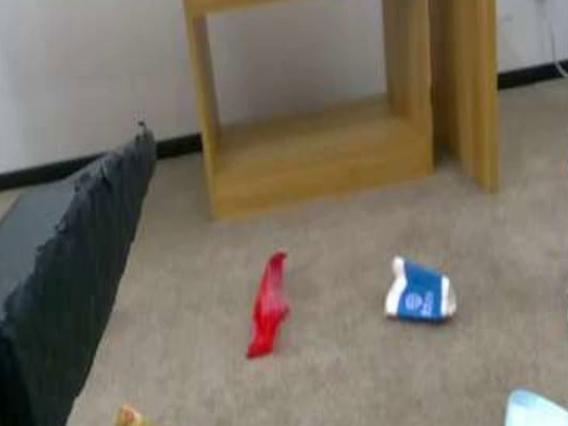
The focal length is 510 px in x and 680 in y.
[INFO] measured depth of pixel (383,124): 139 centimetres
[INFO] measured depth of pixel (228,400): 80 centimetres
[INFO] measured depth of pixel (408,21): 128 centimetres
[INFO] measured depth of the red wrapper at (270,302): 94 centimetres
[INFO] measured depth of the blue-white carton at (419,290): 86 centimetres
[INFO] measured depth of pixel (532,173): 120 centimetres
